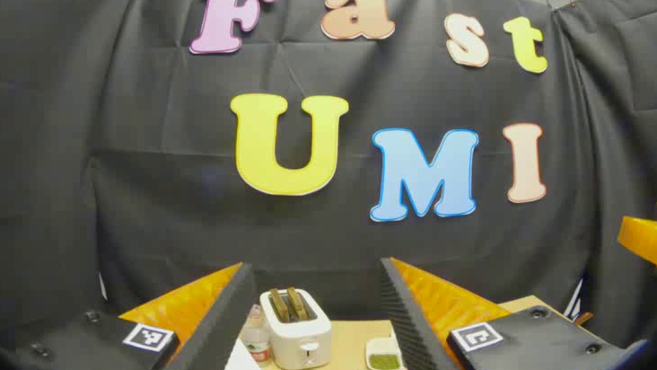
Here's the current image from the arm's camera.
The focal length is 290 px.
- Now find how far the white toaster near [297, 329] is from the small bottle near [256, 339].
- about 11 centimeters
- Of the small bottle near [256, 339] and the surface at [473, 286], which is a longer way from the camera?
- the surface at [473, 286]
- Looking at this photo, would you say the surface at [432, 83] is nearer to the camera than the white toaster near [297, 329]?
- no
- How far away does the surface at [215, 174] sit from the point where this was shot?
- about 84 centimeters
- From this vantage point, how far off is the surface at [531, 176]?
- about 79 centimeters
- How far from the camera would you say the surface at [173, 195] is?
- about 83 centimeters
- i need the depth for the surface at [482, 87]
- about 83 centimeters
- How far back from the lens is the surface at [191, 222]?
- about 84 centimeters
